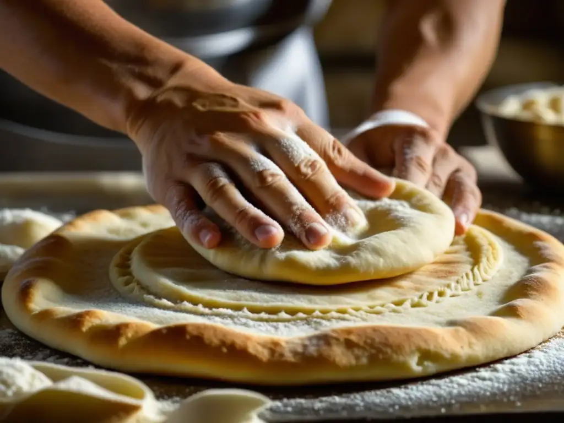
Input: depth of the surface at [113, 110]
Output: 88.3 centimeters
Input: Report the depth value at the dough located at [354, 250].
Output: 77.2 centimeters
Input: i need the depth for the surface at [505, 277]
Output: 80.5 centimeters
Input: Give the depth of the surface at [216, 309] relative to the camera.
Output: 74.6 centimeters
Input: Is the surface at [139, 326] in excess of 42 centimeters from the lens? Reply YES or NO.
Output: YES
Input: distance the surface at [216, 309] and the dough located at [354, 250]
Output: 9.9 centimeters
